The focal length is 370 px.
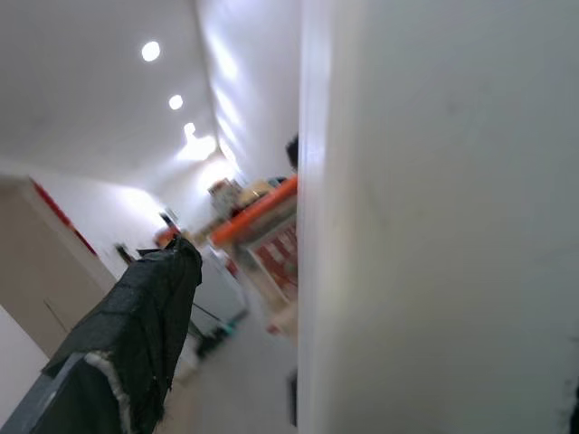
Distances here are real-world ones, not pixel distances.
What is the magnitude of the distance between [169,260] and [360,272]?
0.045m

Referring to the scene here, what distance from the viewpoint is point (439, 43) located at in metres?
0.058

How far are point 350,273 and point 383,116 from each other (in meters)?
0.028

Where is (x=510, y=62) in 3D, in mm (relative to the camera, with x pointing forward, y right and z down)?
(55, 33, -23)

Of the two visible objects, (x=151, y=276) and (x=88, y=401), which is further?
(x=151, y=276)

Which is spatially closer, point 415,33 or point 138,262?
point 415,33

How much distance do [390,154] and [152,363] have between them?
0.195 feet

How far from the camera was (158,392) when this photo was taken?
0.075m

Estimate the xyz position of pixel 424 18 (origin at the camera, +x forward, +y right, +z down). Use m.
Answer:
(0.058, 0.021, -0.031)

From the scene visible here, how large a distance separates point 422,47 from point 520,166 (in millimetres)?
24

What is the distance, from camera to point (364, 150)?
0.062m

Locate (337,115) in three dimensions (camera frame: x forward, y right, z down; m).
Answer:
(0.062, 0.008, -0.017)

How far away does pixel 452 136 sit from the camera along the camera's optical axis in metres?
0.058

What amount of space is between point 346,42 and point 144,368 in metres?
0.068

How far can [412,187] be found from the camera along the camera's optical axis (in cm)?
6.0

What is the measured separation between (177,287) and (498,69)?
7.7cm

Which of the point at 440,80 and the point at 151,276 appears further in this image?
the point at 151,276

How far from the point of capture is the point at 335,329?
7.0cm

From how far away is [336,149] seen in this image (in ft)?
0.206

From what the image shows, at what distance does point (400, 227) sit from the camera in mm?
61

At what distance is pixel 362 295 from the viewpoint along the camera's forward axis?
66 mm
